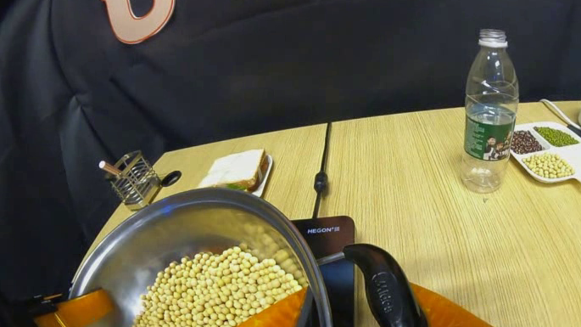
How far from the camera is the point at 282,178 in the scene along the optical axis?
44.0 centimetres

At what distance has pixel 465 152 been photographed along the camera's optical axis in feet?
0.924

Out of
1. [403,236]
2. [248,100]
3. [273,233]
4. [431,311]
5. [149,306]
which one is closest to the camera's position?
[431,311]

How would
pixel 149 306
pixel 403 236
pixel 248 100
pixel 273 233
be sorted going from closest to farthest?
pixel 273 233 → pixel 149 306 → pixel 403 236 → pixel 248 100

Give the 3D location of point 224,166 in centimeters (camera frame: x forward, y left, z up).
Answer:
(46.7, 11.7, -0.6)

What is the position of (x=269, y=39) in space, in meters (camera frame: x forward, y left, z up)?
(0.531, 0.060, 0.300)

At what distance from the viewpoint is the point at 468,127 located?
0.846 feet

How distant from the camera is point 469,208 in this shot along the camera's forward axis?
26.8 centimetres

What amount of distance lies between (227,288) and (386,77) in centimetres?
54.2

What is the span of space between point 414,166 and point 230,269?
294 millimetres

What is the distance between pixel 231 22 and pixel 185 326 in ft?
1.982

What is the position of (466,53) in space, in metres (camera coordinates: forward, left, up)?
(0.452, -0.363, 0.283)

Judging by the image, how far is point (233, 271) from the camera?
20.7cm

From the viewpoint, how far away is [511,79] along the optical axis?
0.632 ft

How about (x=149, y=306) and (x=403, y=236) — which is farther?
(x=403, y=236)

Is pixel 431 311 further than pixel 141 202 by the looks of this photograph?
No

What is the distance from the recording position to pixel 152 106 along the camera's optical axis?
0.723 metres

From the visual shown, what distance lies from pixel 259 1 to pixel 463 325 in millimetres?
628

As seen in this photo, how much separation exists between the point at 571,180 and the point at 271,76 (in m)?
0.619

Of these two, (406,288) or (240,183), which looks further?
(240,183)

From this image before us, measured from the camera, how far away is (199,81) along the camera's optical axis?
2.073 feet

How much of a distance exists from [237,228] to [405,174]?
256 mm

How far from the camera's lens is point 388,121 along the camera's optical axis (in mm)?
491
